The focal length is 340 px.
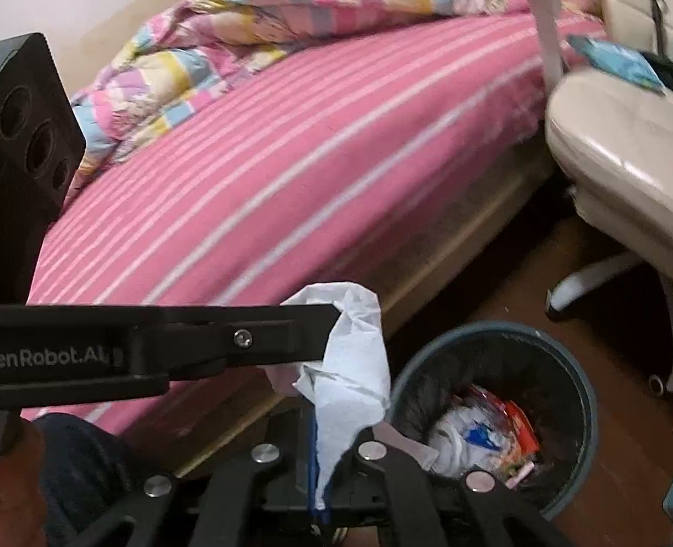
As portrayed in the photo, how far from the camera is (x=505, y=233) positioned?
32.11 inches

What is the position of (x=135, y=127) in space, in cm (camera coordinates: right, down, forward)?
(-50.5, -39.1, 71.1)

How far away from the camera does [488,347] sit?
42.3 centimetres

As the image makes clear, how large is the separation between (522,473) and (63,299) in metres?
0.816

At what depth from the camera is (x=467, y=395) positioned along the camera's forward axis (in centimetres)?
51.5

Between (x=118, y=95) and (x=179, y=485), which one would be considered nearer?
(x=179, y=485)

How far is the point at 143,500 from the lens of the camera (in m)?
0.057

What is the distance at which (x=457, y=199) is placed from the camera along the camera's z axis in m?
0.505

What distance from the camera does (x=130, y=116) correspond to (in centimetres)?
69.1

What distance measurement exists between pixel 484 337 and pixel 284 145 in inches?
14.34

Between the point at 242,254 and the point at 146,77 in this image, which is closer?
the point at 242,254

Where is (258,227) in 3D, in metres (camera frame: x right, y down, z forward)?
(-0.091, -0.055, 0.395)

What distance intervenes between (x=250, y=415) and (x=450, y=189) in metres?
0.452

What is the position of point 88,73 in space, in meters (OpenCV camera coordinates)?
(-1.276, -1.114, 1.219)

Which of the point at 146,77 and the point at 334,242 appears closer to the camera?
the point at 334,242

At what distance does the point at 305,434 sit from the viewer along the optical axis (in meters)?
0.091

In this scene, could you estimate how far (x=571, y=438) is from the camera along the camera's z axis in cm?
32.1

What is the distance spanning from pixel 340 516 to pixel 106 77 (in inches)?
45.15

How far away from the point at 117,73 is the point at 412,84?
84.3cm

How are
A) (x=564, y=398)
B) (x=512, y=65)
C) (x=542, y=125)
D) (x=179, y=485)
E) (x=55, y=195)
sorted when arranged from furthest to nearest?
1. (x=542, y=125)
2. (x=512, y=65)
3. (x=564, y=398)
4. (x=55, y=195)
5. (x=179, y=485)

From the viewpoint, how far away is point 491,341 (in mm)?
414

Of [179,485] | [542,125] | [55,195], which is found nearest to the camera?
[179,485]
